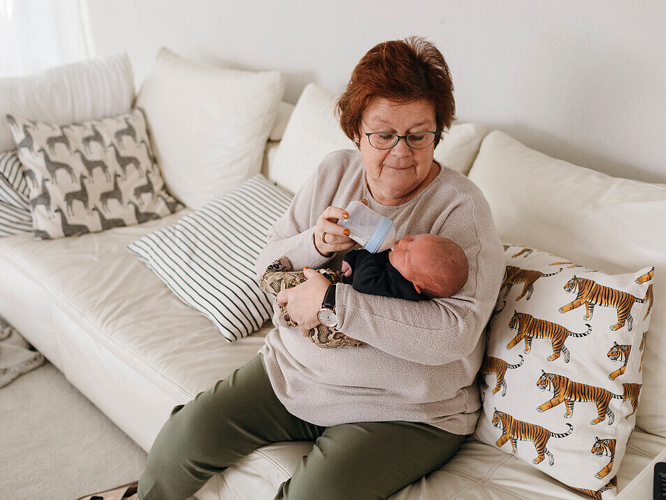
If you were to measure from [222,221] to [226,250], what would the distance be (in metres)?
0.15

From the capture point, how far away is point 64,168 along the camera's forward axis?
2.13m

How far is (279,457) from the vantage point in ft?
4.27

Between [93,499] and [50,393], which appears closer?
[93,499]

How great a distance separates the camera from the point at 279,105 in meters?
2.26

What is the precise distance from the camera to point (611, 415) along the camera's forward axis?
1.18m

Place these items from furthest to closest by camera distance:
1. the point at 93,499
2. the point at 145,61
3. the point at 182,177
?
the point at 145,61, the point at 182,177, the point at 93,499

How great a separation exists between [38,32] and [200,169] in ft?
5.42

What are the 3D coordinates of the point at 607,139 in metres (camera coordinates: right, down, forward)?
(0.77, -0.31, 1.59)

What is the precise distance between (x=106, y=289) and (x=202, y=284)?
1.11 ft

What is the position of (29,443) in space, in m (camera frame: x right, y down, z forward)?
(-0.97, 0.62, 1.84)

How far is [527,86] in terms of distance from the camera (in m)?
1.70

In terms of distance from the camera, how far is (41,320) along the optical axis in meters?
1.98

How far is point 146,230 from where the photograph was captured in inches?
87.8

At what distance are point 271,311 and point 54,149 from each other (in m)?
1.09

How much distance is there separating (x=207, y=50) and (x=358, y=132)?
63.8 inches

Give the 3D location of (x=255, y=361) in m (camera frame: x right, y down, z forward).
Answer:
(-0.19, 0.28, 1.45)

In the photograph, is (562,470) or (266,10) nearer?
(562,470)

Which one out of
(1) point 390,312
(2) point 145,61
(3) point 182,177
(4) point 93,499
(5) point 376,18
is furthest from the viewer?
(2) point 145,61

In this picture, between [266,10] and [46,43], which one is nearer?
[266,10]

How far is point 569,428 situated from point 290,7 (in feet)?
5.95

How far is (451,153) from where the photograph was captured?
167 centimetres

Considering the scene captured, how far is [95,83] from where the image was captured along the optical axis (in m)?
2.41
